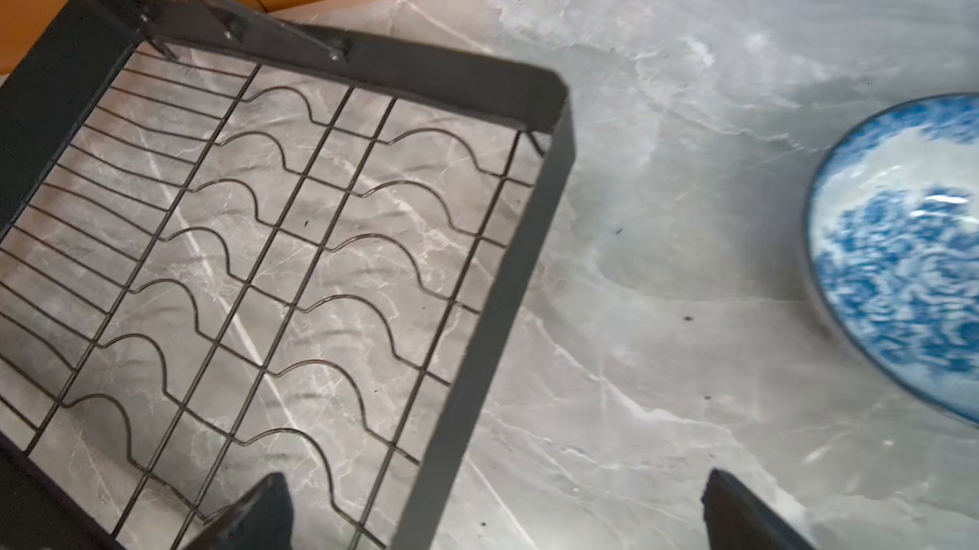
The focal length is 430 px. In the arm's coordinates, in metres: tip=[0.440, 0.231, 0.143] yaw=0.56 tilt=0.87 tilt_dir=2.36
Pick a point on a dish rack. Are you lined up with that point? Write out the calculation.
Dish rack: at (218, 242)
Where the gripper would land if lowered straight down: (561, 457)
Error right in the picture ≈ -0.232 m
Error up in the picture ≈ 0.128 m
Picture right, in the arm's axes = (cos(yaw), sin(yaw)) = (cos(0.56), sin(0.56)) = (0.847, 0.531)
Picture up, in the arm's axes = (-sin(yaw), cos(yaw)) = (-0.531, 0.847)
Move = error right × picture right + error up × picture up = -0.232 × (0.847, 0.531) + 0.128 × (-0.531, 0.847) = (-0.264, -0.015) m
New position = tip + move = (0.440, 0.231) + (-0.264, -0.015) = (0.176, 0.216) m
Length of the move = √((-0.264)² + (-0.015)²) = 0.264 m
Lined up (within 0.02 m)? 0.264 ≥ 0.02, so no
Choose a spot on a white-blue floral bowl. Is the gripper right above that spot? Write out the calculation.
White-blue floral bowl: at (967, 213)
Where the gripper would land if lowered straight down: (561, 457)
Error right in the picture ≈ 0.184 m
Error up in the picture ≈ 0.094 m
Picture right, in the arm's axes = (cos(yaw), sin(yaw)) = (cos(0.56), sin(0.56)) = (0.847, 0.531)
Picture up, in the arm's axes = (-sin(yaw), cos(yaw)) = (-0.531, 0.847)
Move = error right × picture right + error up × picture up = 0.184 × (0.847, 0.531) + 0.094 × (-0.531, 0.847) = (0.106, 0.177) m
New position = tip + move = (0.440, 0.231) + (0.106, 0.177) = (0.546, 0.408) m
Length of the move = √(0.106² + 0.177²) = 0.206 m
Lined up (within 0.02 m)? 0.206 ≥ 0.02, so no
